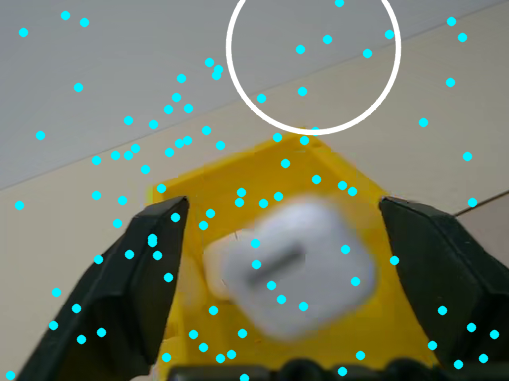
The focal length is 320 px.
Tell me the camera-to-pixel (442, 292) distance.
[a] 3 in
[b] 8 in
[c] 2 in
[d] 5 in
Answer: [a]
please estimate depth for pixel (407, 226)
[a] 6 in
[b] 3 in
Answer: [b]
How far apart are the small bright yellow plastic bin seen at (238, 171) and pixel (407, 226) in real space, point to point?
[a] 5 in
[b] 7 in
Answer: [a]
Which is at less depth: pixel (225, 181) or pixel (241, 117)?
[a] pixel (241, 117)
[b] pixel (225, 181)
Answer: [b]
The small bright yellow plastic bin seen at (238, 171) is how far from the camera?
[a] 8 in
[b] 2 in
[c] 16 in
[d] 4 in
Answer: [a]
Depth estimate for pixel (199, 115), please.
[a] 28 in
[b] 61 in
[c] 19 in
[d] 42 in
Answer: [c]
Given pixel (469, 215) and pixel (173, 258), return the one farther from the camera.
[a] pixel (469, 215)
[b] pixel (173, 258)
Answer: [a]
